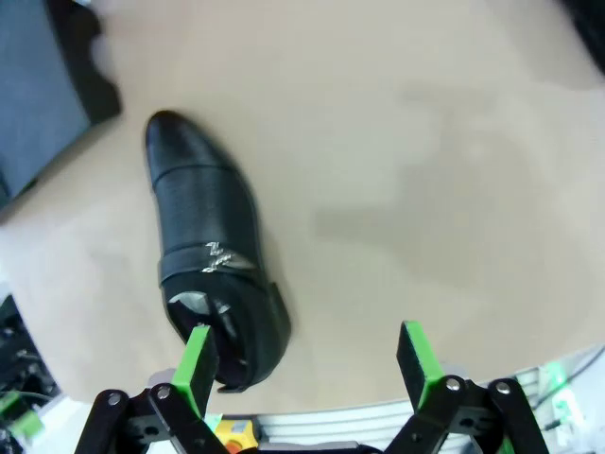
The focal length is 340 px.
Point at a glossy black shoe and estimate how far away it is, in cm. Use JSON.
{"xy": [215, 284], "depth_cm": 26.7}
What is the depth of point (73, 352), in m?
0.497
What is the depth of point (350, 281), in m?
0.327
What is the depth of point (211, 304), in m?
0.268
